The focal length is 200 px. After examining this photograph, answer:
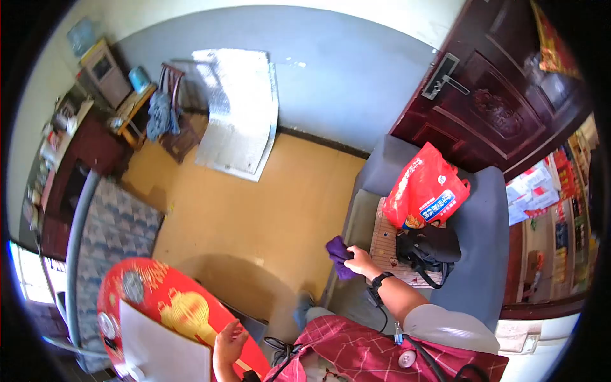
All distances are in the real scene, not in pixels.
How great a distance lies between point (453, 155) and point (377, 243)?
597mm

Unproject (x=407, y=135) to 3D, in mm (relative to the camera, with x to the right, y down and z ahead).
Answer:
(491, -279, 829)

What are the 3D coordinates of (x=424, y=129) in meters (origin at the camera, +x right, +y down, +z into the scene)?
(0.564, -0.299, 0.771)

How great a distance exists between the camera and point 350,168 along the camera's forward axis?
1.334m

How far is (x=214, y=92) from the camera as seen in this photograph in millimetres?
1188

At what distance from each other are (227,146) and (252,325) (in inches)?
47.77

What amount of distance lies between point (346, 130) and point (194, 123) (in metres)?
1.216

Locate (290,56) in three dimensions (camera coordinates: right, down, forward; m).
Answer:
(-0.084, -0.714, 0.841)

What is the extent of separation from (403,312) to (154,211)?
1.401m

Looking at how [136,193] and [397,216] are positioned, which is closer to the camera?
[397,216]

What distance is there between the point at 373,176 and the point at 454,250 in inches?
21.39

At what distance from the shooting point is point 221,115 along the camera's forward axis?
1.355m

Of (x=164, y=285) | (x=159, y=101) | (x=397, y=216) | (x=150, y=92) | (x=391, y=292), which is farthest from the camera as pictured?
(x=150, y=92)

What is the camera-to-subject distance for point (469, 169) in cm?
75.6

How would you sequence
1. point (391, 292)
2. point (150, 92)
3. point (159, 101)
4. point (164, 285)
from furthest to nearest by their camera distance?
1. point (150, 92)
2. point (159, 101)
3. point (164, 285)
4. point (391, 292)

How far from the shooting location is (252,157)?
132.9 centimetres

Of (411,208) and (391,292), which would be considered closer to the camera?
(391,292)

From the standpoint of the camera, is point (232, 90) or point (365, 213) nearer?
point (365, 213)

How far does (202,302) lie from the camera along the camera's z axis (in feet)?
1.637

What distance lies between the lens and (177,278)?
1.728 ft

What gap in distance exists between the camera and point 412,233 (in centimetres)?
81.9

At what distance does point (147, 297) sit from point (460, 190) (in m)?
1.389

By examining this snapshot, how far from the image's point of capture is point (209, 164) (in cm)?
131.0
